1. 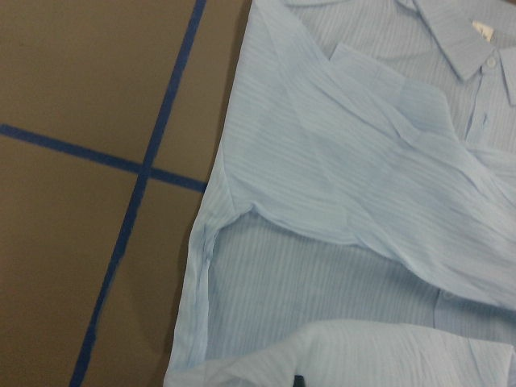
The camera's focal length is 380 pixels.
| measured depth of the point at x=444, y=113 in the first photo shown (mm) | 392 |
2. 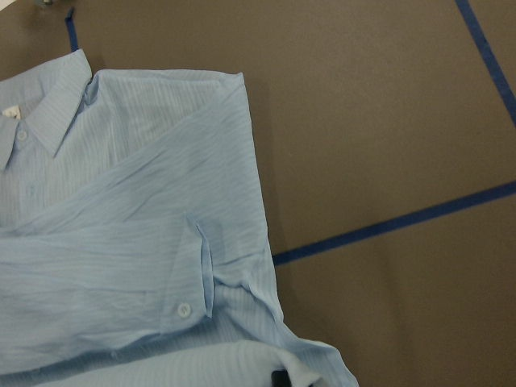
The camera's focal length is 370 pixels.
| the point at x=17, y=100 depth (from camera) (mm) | 443 |
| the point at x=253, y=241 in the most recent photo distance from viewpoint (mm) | 327 |
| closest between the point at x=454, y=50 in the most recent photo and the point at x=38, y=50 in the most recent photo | point at x=454, y=50 in the most recent photo |
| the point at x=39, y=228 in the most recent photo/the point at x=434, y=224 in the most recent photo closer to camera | point at x=434, y=224 in the most recent photo |
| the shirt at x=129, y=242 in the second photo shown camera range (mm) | 368 |
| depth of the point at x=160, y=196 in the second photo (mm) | 372 |
